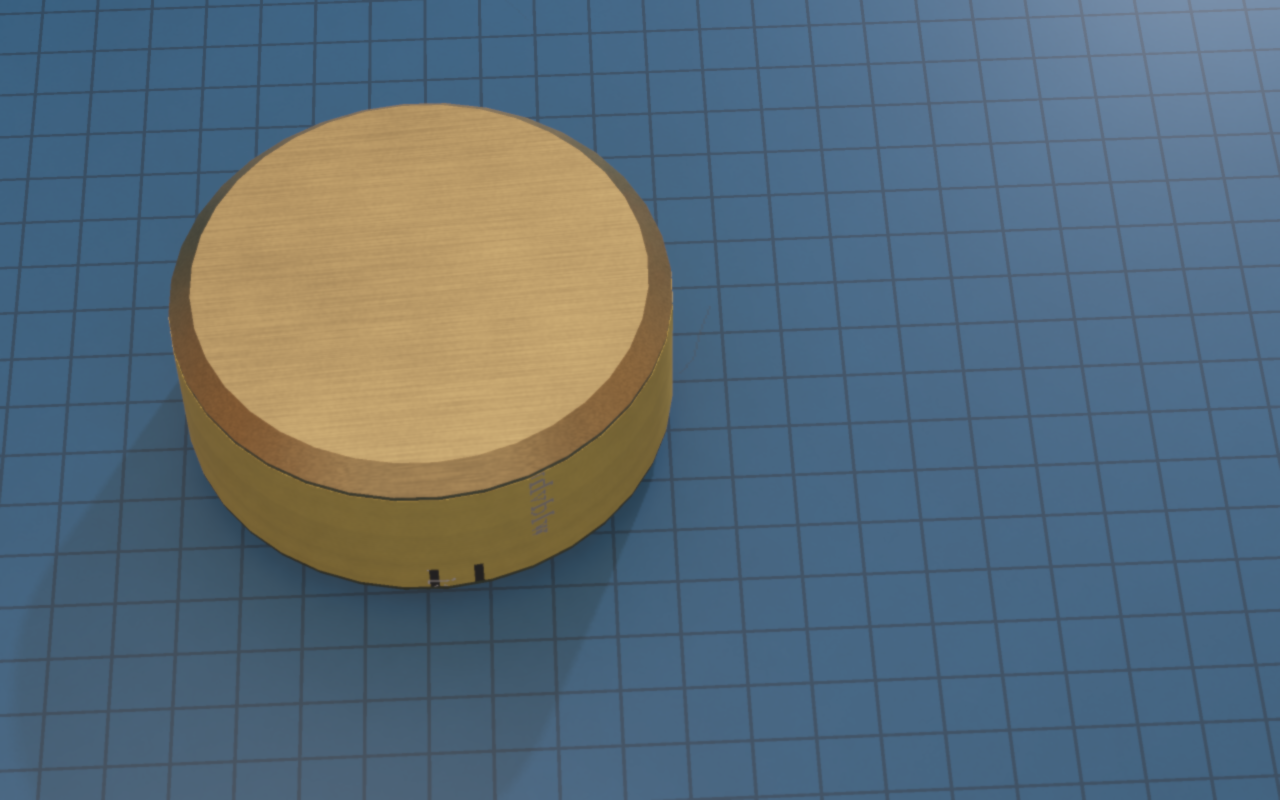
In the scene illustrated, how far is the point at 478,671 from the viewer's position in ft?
1.783

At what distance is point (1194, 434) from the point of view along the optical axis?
0.572 m

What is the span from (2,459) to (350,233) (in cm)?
7.5

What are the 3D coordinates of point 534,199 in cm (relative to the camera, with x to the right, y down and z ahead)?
(-1.8, -3.4, 55.9)

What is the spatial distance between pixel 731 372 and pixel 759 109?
0.063 meters

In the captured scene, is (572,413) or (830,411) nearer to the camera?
(572,413)

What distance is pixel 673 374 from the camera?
1.903 feet

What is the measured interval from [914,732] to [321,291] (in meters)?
0.123

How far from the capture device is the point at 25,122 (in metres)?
0.616

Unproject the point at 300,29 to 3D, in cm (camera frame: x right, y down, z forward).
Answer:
(-6.5, -7.1, 63.0)

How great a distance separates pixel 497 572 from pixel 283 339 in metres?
0.053

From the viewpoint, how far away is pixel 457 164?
563 millimetres

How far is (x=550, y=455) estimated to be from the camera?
20.88 inches

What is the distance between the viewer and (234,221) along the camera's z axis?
556 mm

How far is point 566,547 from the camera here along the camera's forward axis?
0.552m

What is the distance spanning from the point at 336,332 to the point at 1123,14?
0.181 meters

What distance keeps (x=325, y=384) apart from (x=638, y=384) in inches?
2.02

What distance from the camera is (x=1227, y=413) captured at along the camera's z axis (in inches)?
22.61

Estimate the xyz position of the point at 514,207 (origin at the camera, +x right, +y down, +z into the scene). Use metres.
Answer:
(-0.021, -0.033, 0.558)
